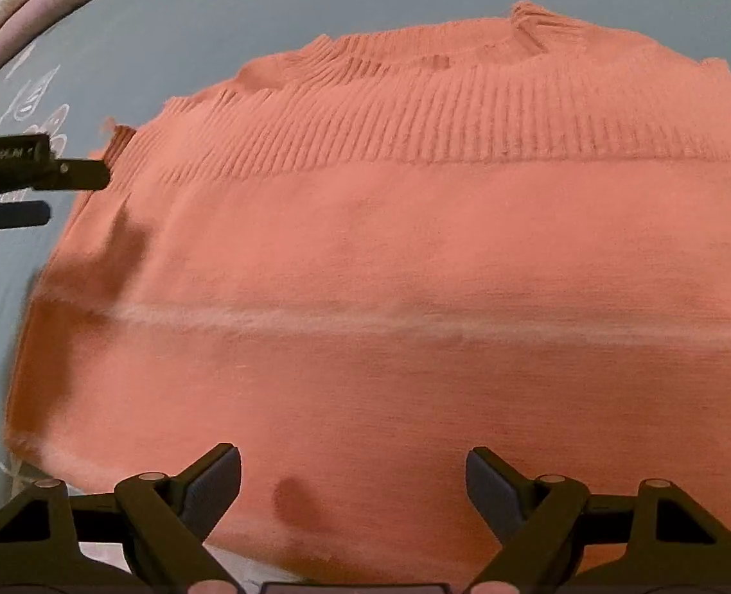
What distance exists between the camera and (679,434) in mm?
126

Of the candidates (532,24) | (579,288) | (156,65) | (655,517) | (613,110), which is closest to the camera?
(655,517)

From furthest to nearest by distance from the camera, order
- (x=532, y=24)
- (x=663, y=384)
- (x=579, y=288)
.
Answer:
(x=532, y=24), (x=579, y=288), (x=663, y=384)

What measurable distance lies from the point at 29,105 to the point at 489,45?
613 mm

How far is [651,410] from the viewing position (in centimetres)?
13.3

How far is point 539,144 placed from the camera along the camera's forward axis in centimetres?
18.9

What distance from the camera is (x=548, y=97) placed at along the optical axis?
0.202 metres

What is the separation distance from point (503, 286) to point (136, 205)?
0.213 m

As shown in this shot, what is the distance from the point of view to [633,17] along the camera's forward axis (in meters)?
0.237

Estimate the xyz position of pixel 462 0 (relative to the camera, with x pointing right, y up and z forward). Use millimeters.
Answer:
(69, 212, 289)

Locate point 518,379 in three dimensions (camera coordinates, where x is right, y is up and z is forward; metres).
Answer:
(0.051, -0.027, 0.153)

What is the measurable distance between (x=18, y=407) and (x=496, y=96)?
319 millimetres

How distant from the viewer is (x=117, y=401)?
20.8 cm

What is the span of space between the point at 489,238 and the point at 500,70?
11.2cm

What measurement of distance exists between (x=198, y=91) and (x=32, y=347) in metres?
0.224

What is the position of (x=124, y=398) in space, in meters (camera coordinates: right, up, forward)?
(-0.116, -0.047, 0.208)

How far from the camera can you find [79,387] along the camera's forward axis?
0.221m

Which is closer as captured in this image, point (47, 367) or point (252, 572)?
point (252, 572)

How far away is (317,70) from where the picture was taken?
282mm

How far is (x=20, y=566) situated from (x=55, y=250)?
0.917 ft

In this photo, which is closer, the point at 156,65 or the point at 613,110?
the point at 613,110

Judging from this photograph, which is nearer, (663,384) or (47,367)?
(663,384)

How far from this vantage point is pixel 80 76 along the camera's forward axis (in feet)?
1.568
